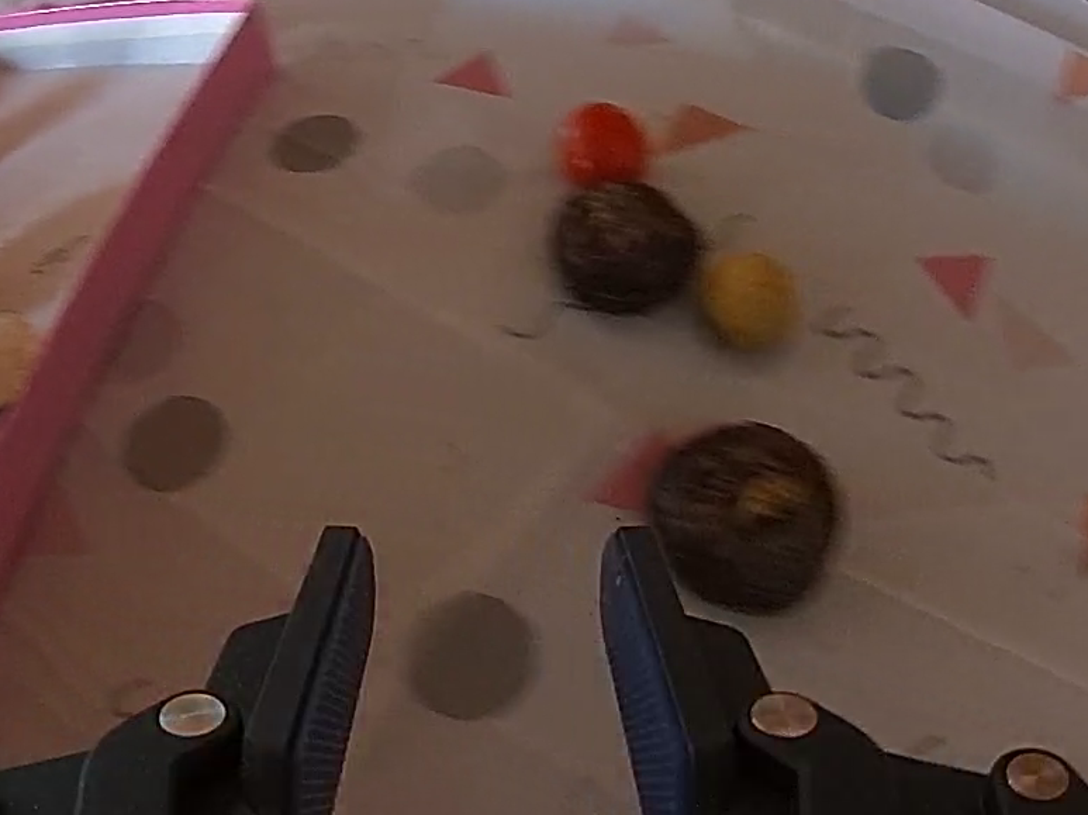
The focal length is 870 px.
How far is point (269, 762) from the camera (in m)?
0.071
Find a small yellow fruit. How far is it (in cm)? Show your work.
Position in the image: (750, 299)
Edge pixels: (744, 252), (754, 350)
Span in pixels = √((754 - 744)² + (350 - 252)²) = 99 px
Physical span ≈ 2.8 cm
Depth = focal length × physical span / span in pixels = 870 × 2.8 / 99 = 24.6 cm
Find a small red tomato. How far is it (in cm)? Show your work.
Position in the image: (601, 147)
Edge pixels: (558, 149), (643, 137)
Span in pixels = √((643 - 558)² + (149 - 137)²) = 86 px
Physical span ≈ 2.7 cm
Depth = focal length × physical span / span in pixels = 870 × 2.7 / 86 = 27.3 cm
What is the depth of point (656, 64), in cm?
31.7
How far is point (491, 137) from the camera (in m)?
0.298
